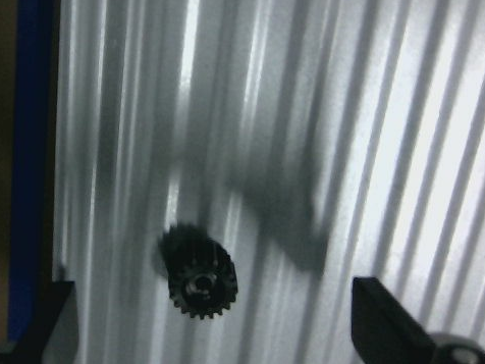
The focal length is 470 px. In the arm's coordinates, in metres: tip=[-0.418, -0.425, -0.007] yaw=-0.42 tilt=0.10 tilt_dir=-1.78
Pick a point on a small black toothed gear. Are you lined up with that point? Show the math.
Small black toothed gear: at (202, 279)
Where the gripper would land: (211, 292)
Offset right in the image ≈ -0.003 m
Offset up in the image ≈ 0.006 m
Image right, in the arm's axes = (cos(yaw), sin(yaw)) = (cos(-0.42), sin(-0.42)) = (0.913, -0.408)
Image up, in the arm's axes = (-sin(yaw), cos(yaw)) = (0.408, 0.913)
Move = offset right × image right + offset up × image up = -0.003 × (0.913, -0.408) + 0.006 × (0.408, 0.913) = (0.000, 0.007) m
Goal = tip + move = (-0.418, -0.425) + (0.000, 0.007) = (-0.418, -0.418) m
Length of the move = √(0.000² + 0.007²) = 0.007 m
Lined up (within 0.02 m)? 0.007 < 0.02, so yes
